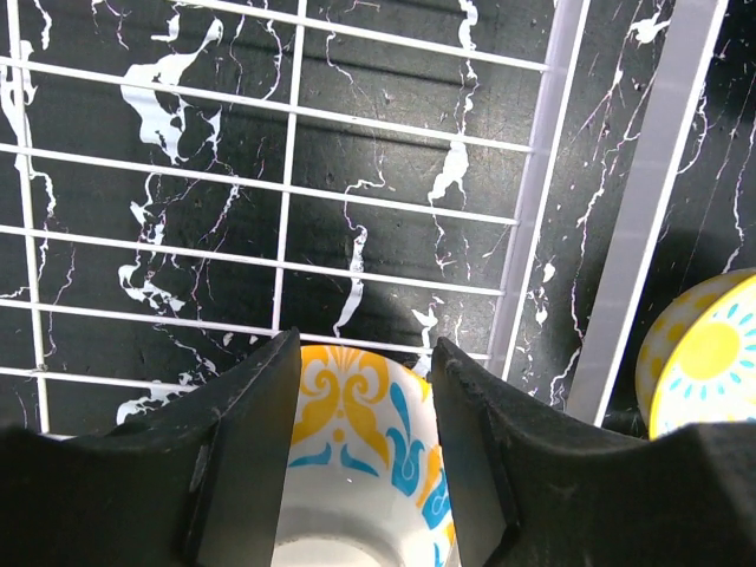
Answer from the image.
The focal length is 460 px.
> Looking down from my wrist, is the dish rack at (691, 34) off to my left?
no
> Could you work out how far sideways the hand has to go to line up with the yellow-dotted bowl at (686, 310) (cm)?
13.2 cm to the right or so.
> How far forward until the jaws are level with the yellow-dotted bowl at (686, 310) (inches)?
Still 1.3 in.
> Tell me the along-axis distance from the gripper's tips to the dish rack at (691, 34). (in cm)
It's 2.3 cm.
